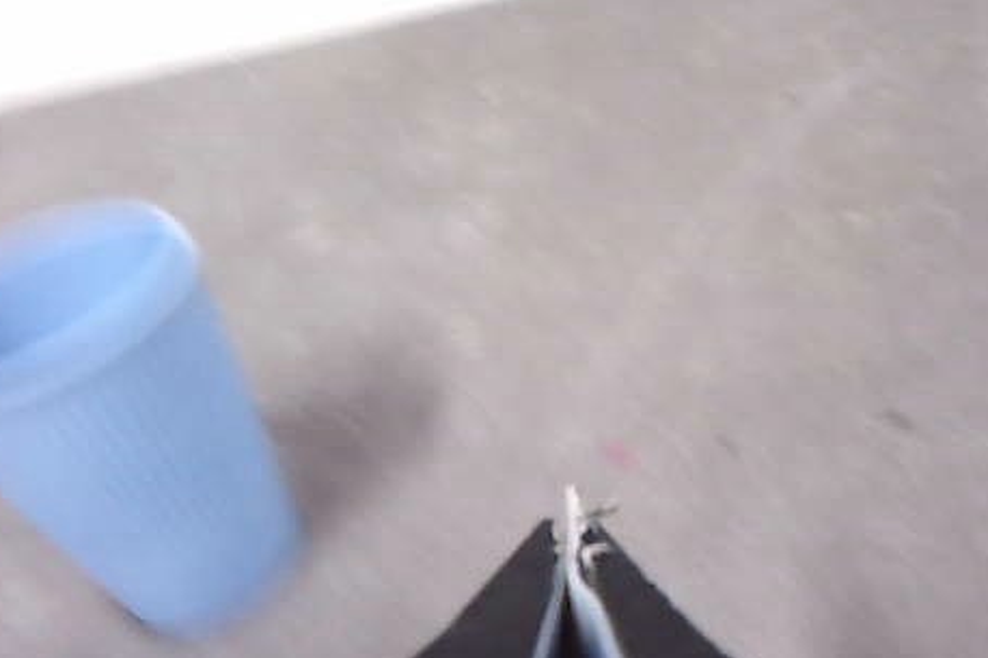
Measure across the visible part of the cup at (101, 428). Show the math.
True size: about 7.2 cm
Endpoints: (24, 512), (213, 308)
Size in the image = sqrt((213 - 24)^2 + (512 - 308)^2) = 278 px
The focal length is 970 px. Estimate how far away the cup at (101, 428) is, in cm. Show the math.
Depth = focal length * true size / size in the image = 970 * 7.2 / 278 = 25.1 cm
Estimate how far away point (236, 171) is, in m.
0.525
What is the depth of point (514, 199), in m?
0.438
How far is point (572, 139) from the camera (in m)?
0.472
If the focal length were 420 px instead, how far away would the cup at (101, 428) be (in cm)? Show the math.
Depth = focal length * true size / size in the image = 420 * 7.2 / 278 = 10.9 cm
